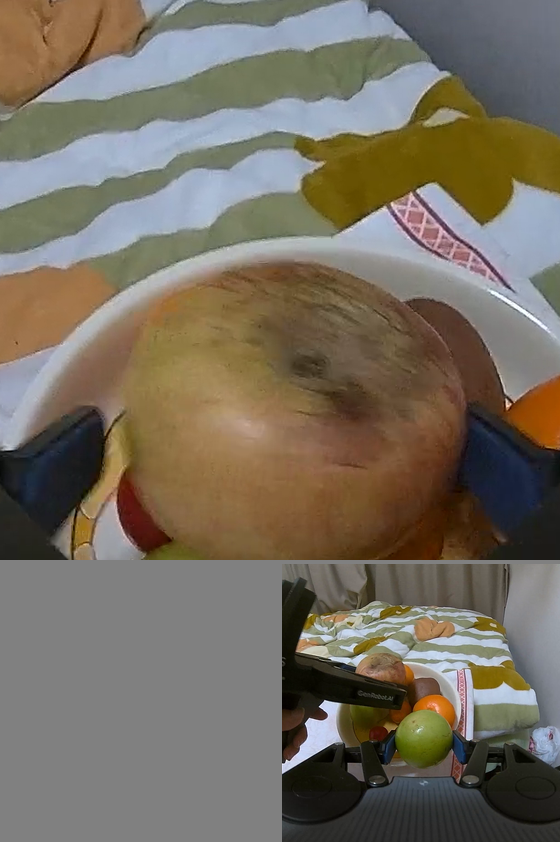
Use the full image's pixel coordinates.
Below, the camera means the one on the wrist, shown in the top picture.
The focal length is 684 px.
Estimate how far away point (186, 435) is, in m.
0.112
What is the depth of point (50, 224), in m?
0.537
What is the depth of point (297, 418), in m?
0.109
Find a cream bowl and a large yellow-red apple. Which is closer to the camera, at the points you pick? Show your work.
Cream bowl: pixel (62, 365), depth ~ 19.9 cm
Large yellow-red apple: pixel (294, 419), depth ~ 10.9 cm
Comparison: 10.9 < 19.9
Answer: large yellow-red apple
